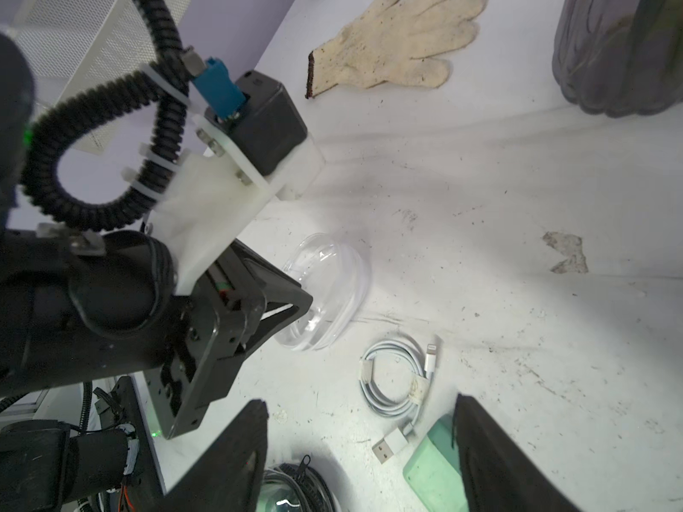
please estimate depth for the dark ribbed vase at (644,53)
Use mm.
around 158mm
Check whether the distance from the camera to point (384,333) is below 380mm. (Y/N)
Y
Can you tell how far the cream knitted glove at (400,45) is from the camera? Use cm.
around 31.9cm
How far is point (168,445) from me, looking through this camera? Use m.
around 0.369m
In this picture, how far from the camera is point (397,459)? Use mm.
around 221mm
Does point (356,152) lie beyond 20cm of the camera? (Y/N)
Y
